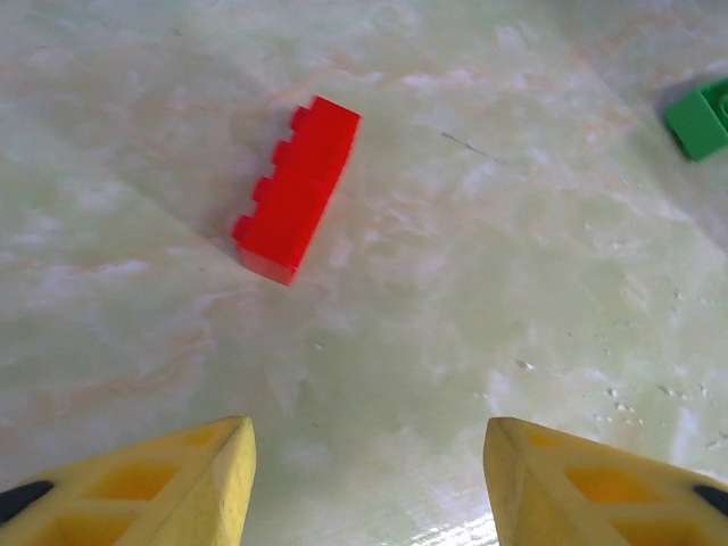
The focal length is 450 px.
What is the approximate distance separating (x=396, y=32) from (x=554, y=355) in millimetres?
167

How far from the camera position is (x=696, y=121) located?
0.214 meters

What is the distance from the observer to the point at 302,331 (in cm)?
17.3

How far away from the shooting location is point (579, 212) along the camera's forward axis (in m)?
0.209

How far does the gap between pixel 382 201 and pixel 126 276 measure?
4.14 inches

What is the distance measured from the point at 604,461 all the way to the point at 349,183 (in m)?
0.146

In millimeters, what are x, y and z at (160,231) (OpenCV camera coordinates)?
(-79, -16, 172)

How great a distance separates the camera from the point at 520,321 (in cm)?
19.0

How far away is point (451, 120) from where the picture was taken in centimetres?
20.8

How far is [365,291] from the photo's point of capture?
181mm

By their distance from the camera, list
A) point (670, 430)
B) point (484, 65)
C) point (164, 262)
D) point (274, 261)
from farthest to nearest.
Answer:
point (484, 65), point (670, 430), point (164, 262), point (274, 261)

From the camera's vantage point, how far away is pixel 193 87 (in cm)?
18.9

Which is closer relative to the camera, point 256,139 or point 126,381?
point 126,381

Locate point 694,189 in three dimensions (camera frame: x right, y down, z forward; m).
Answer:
(0.168, -0.042, 0.224)

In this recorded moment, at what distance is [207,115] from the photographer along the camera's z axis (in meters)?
0.187

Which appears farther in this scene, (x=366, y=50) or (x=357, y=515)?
(x=366, y=50)

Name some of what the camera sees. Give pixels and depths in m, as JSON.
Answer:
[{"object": "red brick", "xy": [298, 188], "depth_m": 0.154}, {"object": "table", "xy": [478, 296], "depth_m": 0.189}]

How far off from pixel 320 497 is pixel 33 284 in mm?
129
